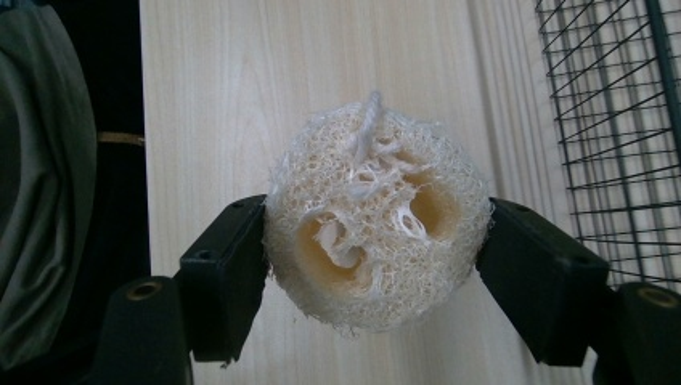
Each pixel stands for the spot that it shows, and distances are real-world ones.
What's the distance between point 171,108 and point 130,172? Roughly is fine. approx 14 centimetres
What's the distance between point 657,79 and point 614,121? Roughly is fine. approx 3 centimetres
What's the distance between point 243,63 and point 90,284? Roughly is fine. approx 23 centimetres
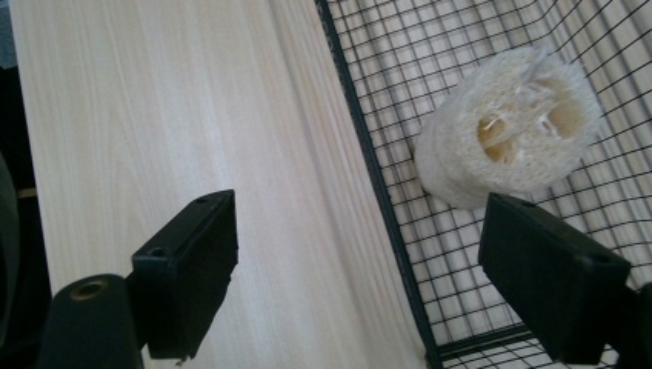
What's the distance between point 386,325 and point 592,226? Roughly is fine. approx 14 centimetres
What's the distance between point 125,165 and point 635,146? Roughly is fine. approx 35 centimetres
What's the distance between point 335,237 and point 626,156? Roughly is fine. approx 19 centimetres
